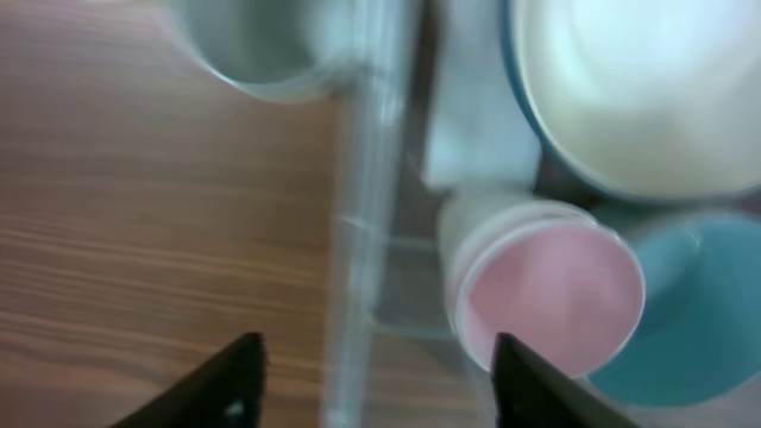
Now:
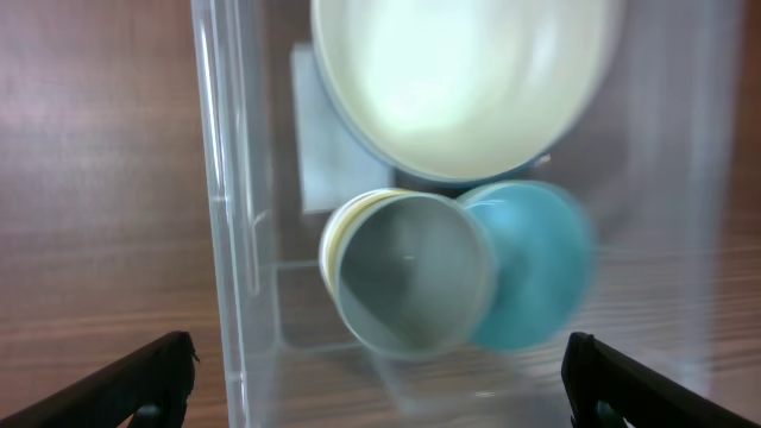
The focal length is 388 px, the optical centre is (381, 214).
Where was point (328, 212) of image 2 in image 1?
[449, 187]
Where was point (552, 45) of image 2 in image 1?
out of view
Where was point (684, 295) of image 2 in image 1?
out of view
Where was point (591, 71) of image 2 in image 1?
out of view
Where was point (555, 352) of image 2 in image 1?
hidden
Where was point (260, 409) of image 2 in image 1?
[338, 373]
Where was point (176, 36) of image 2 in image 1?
out of view
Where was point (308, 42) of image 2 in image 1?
out of view
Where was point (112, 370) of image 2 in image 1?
on the gripper
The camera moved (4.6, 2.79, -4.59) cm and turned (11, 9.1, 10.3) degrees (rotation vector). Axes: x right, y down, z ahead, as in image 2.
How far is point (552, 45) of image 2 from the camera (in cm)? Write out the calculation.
In image 1: out of view, so can't triangulate
Estimated depth ≈ 27.2 cm
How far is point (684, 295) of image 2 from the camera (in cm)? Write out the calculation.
In image 1: out of view, so can't triangulate
Estimated depth ≈ 37.3 cm
